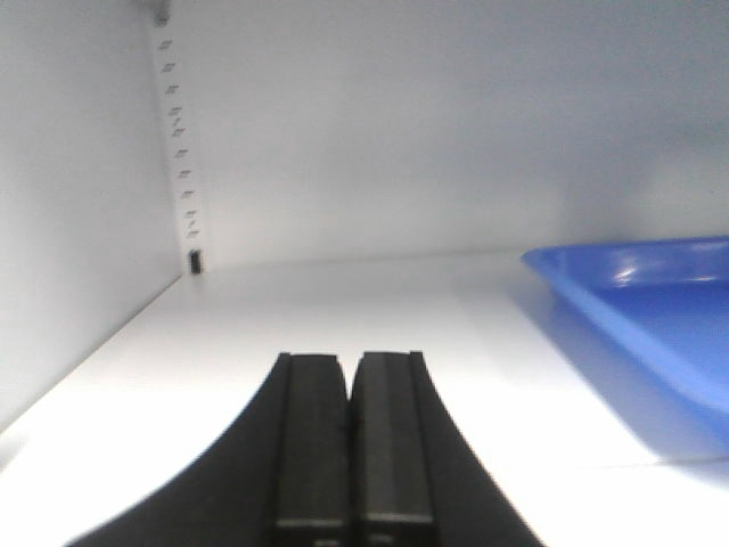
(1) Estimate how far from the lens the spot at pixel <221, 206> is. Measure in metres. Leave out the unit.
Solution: 0.549
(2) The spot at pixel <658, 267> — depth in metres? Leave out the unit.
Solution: 0.411
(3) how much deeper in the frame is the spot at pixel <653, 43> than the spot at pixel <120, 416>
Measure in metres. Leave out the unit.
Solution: 0.249
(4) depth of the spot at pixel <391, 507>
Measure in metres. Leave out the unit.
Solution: 0.070
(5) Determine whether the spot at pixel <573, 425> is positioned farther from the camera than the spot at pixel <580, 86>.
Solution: no
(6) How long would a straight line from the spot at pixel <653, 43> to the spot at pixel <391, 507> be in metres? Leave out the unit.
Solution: 0.573
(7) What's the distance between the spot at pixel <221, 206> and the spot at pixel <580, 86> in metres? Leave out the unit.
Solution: 0.359
